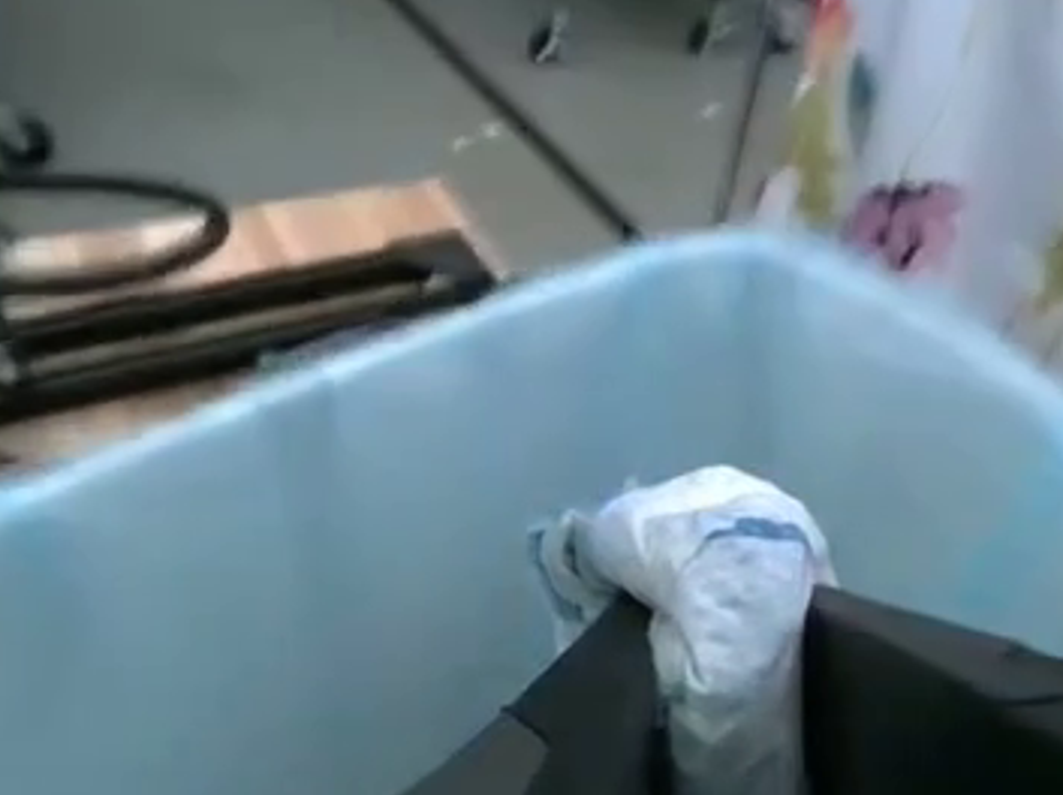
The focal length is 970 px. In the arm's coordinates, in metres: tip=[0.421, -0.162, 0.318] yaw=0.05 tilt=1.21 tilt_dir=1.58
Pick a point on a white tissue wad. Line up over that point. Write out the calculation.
White tissue wad: at (709, 588)
Where the gripper would land: (720, 624)
Error right in the picture ~ -0.004 m
Error up in the picture ~ -0.007 m (measured parallel to the ground, though from here the point appears above the landing spot)
Picture right, in the arm's axes = (cos(yaw), sin(yaw)) = (cos(0.05), sin(0.05)) = (0.999, 0.050)
Picture up, in the arm's axes = (-sin(yaw), cos(yaw)) = (-0.050, 0.999)
Move = error right * picture right + error up * picture up = -0.004 * (0.999, 0.050) + (-0.007) * (-0.050, 0.999) = (-0.004, -0.007) m
New position = tip + move = (0.421, -0.162) + (-0.004, -0.007) = (0.417, -0.169) m
Distance to move = sqrt((-0.004)**2 + (-0.007)**2) = 0.008 m
Lined up to begin with (within 0.02 m)? 0.008 < 0.02, so yes
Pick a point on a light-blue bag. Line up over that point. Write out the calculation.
Light-blue bag: at (263, 603)
Where the gripper would land: (720, 624)
Error right in the picture ~ -0.079 m
Error up in the picture ~ 0.064 m
Picture right, in the arm's axes = (cos(yaw), sin(yaw)) = (cos(0.05), sin(0.05)) = (0.999, 0.050)
Picture up, in the arm's axes = (-sin(yaw), cos(yaw)) = (-0.050, 0.999)
Move = error right * picture right + error up * picture up = -0.079 * (0.999, 0.050) + 0.064 * (-0.050, 0.999) = (-0.082, 0.060) m
New position = tip + move = (0.421, -0.162) + (-0.082, 0.060) = (0.339, -0.102) m
Distance to move = sqrt((-0.082)**2 + 0.060**2) = 0.102 m
Lined up to begin with (within 0.02 m)? 0.102 >= 0.02, so no
